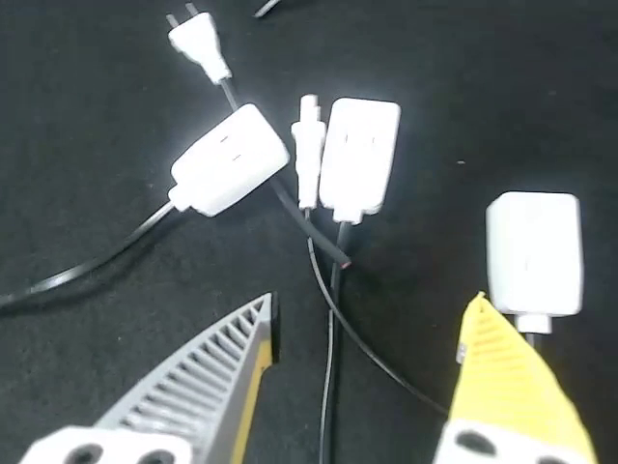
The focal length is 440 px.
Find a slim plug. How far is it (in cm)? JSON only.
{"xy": [309, 145], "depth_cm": 19.5}
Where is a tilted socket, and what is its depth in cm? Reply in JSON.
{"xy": [231, 160], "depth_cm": 19.3}
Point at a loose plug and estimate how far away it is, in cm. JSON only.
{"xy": [197, 40], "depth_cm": 21.4}
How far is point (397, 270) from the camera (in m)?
0.192
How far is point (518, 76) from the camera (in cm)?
20.6
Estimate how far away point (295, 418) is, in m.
0.183
